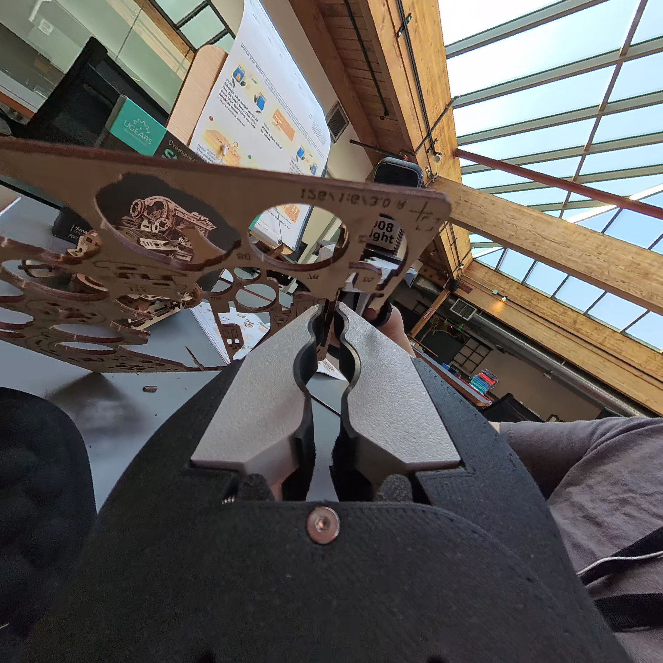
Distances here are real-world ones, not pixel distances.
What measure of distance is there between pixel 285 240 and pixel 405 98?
163.52 inches

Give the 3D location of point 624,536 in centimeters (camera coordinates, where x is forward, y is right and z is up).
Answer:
(24.1, 25.3, -17.7)

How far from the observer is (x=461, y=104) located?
4.189m

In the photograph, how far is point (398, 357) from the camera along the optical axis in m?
0.096

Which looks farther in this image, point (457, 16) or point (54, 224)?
point (457, 16)

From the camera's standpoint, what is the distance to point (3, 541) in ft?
0.304

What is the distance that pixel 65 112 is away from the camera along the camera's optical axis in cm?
87.6

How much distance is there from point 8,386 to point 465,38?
5.460 meters

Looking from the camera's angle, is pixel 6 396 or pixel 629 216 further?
pixel 629 216

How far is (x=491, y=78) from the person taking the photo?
12.913 ft

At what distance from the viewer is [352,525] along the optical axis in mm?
50

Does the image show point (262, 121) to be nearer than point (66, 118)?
Yes

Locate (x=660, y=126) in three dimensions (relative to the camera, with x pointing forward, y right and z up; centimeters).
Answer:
(403.9, 477.6, 298.1)

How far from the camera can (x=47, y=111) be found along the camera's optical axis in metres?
0.863

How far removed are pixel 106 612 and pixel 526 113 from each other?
6.235 meters

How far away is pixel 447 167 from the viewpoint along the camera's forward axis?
4975 mm

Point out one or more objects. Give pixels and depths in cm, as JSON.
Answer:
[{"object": "kit box", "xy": [143, 128], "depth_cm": 30.7}, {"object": "flat wooden parts sheet", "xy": [222, 200], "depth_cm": 8.0}, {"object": "instruction page", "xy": [265, 107], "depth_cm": 53.9}]

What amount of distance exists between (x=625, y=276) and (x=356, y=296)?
486.9 centimetres
